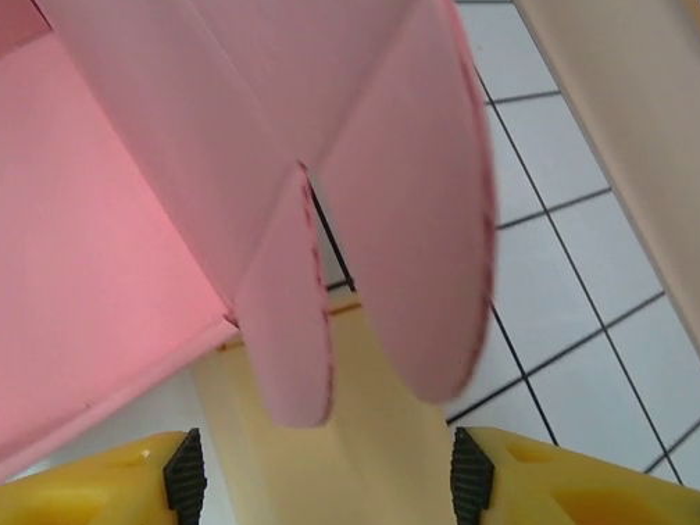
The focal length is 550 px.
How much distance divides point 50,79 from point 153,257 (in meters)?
0.087

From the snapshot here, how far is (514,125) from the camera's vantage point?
0.461 meters

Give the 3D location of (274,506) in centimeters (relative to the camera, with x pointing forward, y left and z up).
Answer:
(22.4, 3.1, -10.0)

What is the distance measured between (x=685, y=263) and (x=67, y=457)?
50.6 cm

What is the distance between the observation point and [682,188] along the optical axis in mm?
489

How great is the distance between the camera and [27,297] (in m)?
0.204

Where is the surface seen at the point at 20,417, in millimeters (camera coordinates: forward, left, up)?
(195, 122, -57)

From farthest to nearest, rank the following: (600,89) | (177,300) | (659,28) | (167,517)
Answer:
1. (600,89)
2. (659,28)
3. (177,300)
4. (167,517)

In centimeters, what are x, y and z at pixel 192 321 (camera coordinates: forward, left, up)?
(21.0, 6.1, -2.3)

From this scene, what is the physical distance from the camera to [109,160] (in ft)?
0.721

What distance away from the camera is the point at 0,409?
0.194 meters

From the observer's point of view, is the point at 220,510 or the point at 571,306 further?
the point at 571,306

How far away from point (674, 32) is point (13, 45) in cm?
48.8

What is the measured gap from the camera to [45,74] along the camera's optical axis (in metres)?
0.218

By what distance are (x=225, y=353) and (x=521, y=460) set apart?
175 mm

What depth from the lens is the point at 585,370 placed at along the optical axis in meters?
0.404

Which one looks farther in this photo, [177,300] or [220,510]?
[220,510]

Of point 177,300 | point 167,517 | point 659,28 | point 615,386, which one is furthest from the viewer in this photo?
point 659,28

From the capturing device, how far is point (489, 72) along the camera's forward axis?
1.536 ft

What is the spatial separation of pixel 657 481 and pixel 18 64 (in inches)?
9.99

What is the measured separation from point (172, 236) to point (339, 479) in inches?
5.01

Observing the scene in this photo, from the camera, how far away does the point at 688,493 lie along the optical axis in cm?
7.0

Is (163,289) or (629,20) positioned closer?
(163,289)
